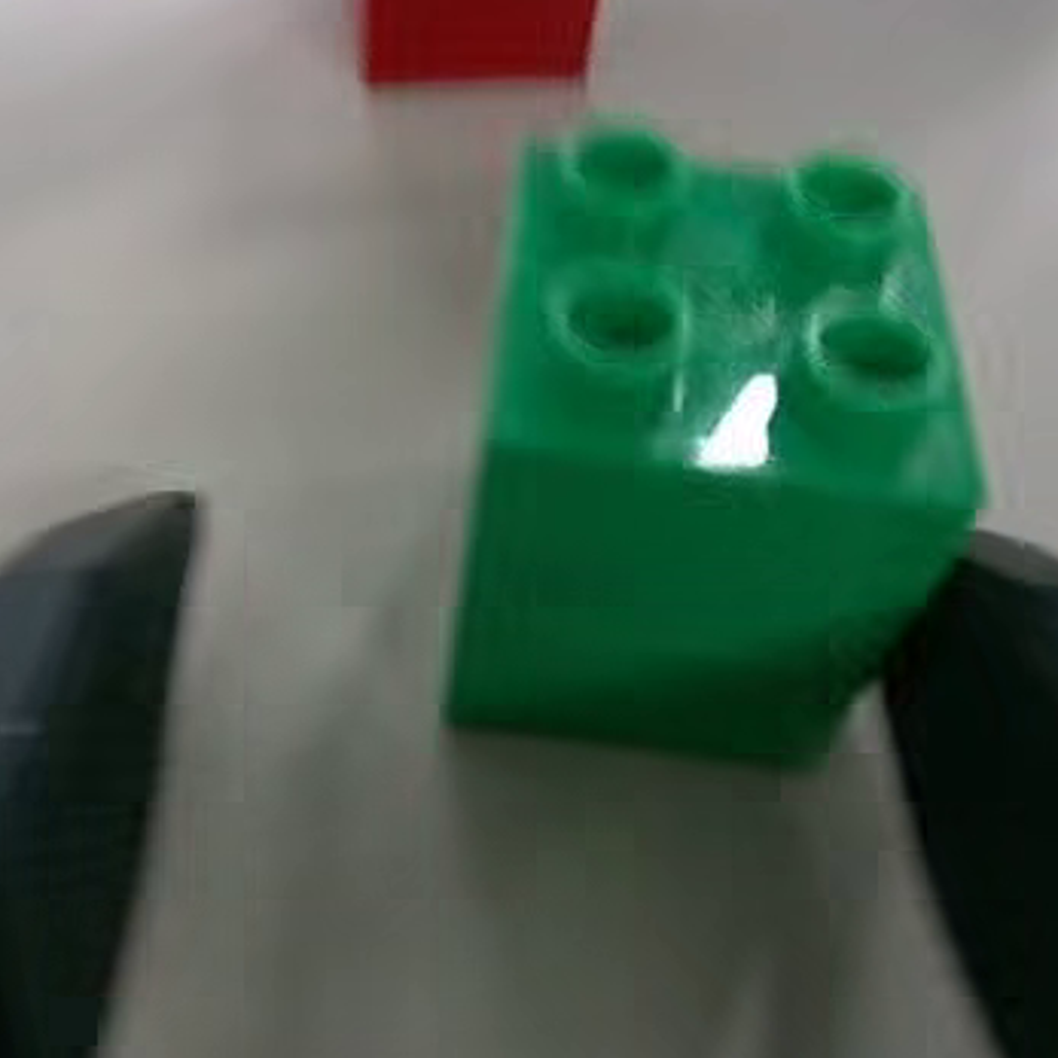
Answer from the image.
Roughly how long would you say the green cube is (cm)? Tell me briefly. The longest visible dimension of the green cube is 4.9 centimetres.
Please work out how wide the green cube is. (Unit: cm) Tell me briefly. The real width of the green cube is roughly 3.2 centimetres.
Work out how far the green cube is from the camera's viewpoint. (Unit: cm) Tell me briefly. The green cube has a depth from the camera of 7.8 centimetres.
